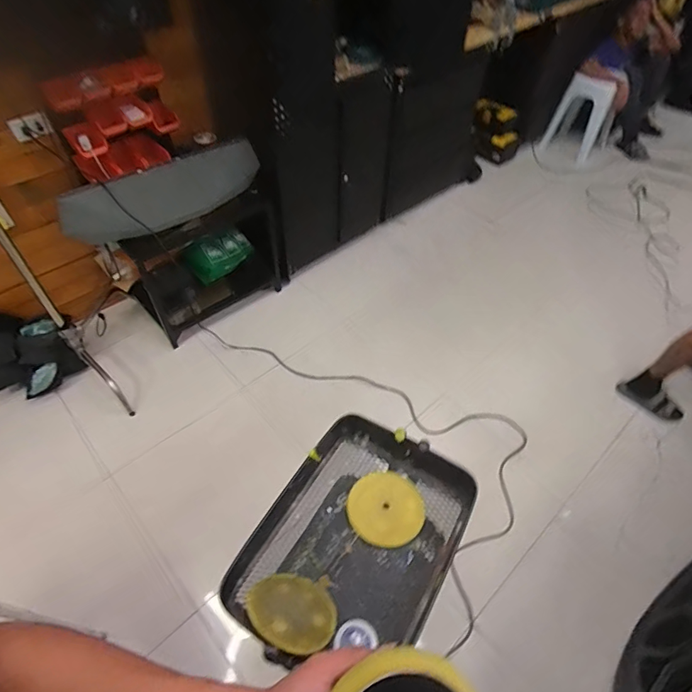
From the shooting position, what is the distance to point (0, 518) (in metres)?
1.64

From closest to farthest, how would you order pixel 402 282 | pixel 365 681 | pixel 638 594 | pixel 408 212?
pixel 365 681 → pixel 638 594 → pixel 402 282 → pixel 408 212

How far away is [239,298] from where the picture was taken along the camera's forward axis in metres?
2.29

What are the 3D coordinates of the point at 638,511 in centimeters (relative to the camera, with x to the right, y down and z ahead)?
(106.2, 60.2, 157.0)

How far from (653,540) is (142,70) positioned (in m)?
2.44

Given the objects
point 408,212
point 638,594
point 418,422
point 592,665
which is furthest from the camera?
point 408,212

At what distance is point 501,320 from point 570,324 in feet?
1.16

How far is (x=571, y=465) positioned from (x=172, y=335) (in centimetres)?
193.5

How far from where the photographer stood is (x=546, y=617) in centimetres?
136.6

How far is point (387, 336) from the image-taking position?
208.9 centimetres

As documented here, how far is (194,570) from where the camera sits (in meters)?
1.52

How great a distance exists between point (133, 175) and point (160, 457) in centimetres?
109.5

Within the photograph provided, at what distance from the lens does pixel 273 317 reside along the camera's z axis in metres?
2.23

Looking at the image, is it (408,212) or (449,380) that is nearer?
(449,380)

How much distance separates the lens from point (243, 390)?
1937 millimetres

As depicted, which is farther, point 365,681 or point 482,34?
point 482,34

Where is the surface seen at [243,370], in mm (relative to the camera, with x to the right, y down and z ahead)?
(-477, 116, 2017)

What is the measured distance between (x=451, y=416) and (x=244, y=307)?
1.17m

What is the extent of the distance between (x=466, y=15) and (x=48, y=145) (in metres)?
1.75

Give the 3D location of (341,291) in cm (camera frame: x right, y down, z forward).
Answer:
(-2.2, -27.6, 227.6)

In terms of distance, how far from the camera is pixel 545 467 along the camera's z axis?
66.26 inches

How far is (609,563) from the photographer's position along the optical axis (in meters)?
1.46
